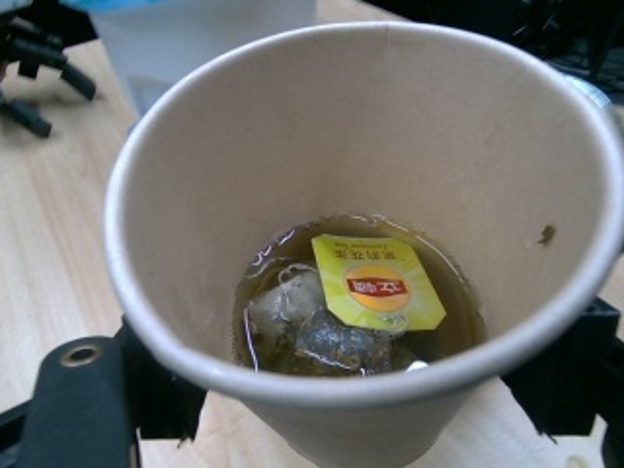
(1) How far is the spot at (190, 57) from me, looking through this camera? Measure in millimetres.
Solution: 322 mm.
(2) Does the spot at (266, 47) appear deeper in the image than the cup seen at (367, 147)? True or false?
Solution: false
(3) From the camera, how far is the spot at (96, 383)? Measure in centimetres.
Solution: The spot at (96, 383) sits about 6 cm away.
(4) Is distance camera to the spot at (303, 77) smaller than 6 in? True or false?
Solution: true
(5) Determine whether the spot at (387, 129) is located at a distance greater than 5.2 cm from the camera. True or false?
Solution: true
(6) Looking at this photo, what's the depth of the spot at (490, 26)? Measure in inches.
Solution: 65 in, roughly.
